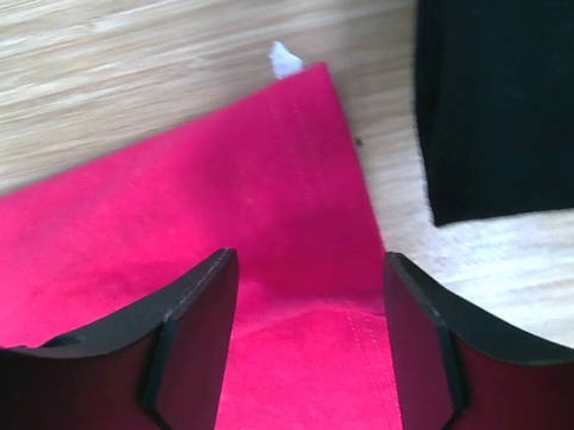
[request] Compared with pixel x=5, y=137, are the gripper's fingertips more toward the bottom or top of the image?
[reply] Bottom
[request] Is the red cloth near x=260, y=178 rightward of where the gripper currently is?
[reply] No
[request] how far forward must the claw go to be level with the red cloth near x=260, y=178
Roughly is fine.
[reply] Roughly 0.04 metres
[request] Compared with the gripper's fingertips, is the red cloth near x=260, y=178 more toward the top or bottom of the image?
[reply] Top
